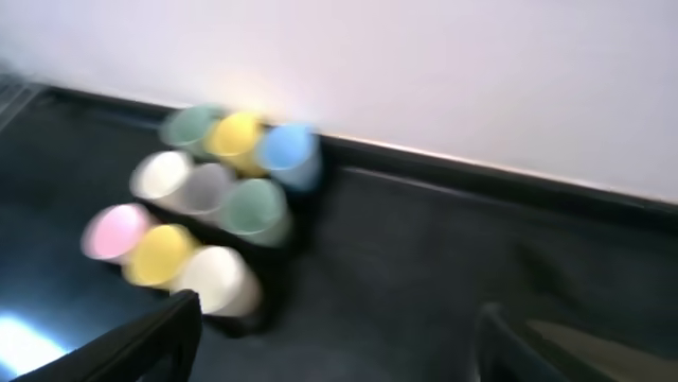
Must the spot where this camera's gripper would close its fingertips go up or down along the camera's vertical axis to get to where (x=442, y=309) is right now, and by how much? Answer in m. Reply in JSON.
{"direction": "down", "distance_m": 0.102}

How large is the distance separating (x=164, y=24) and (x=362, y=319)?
43.1cm

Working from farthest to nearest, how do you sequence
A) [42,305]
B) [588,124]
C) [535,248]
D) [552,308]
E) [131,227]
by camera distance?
[42,305], [131,227], [535,248], [552,308], [588,124]

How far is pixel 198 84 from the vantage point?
0.510 metres

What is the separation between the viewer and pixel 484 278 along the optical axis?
0.406 m

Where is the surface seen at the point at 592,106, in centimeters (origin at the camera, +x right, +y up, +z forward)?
(23.0, 7.9, 31.0)

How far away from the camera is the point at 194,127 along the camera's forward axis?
512mm

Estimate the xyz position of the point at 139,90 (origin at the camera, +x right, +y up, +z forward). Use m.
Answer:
(-0.342, 0.179, 0.596)

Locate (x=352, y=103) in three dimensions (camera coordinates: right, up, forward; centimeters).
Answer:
(1.8, 11.1, 42.3)

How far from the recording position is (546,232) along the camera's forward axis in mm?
416

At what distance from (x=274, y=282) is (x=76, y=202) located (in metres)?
0.419

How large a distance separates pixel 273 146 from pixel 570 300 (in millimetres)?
395

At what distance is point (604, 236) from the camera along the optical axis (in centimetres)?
40.0

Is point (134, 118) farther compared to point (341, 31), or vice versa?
point (134, 118)

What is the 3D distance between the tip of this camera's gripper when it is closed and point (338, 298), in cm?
34.4

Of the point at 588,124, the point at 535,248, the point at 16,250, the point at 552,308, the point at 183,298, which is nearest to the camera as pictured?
the point at 183,298

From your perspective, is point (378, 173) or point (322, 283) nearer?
point (322, 283)

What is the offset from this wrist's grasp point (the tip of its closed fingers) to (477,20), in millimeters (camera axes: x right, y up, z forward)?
(114, 172, 181)

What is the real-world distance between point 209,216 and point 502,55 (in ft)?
1.195

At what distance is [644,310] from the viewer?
35.8 centimetres

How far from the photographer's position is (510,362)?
0.079m

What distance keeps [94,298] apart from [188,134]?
0.913ft

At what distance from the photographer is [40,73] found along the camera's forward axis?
680 millimetres

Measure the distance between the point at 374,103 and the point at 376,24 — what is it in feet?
0.342

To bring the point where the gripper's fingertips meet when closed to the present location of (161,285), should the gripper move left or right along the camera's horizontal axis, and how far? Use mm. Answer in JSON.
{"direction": "left", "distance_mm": 206}

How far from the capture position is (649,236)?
1.284 feet

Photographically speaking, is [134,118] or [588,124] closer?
[588,124]
